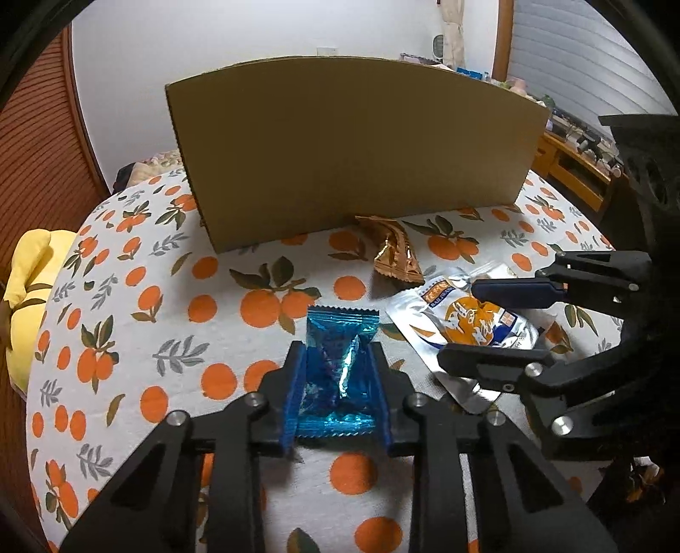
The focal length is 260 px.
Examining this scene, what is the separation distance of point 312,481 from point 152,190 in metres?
0.334

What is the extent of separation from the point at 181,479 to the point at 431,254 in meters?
0.186

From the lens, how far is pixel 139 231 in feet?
0.639

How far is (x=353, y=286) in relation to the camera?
0.158 metres

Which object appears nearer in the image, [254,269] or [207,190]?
[207,190]

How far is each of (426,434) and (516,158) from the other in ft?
0.799

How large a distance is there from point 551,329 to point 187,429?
0.210 metres

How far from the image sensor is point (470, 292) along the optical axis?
0.469 ft

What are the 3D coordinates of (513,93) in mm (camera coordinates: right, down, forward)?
(134, -143, 125)

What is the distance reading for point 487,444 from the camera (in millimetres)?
56

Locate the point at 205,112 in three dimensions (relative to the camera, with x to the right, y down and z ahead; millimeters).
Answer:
(-66, -85, 98)

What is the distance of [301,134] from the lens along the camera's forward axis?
0.413ft

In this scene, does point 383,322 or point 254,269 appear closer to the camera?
point 383,322

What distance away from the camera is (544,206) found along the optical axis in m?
0.246

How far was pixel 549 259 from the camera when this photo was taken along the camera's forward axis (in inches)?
7.17

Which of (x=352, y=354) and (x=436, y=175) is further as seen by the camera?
(x=436, y=175)

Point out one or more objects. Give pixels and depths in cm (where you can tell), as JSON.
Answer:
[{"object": "blue packet", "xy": [340, 366], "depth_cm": 11.1}, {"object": "box", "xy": [349, 162], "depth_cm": 15.0}, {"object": "table", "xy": [128, 340], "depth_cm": 12.4}, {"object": "yellow cushion", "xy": [30, 294]}]

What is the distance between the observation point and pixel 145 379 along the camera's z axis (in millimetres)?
111
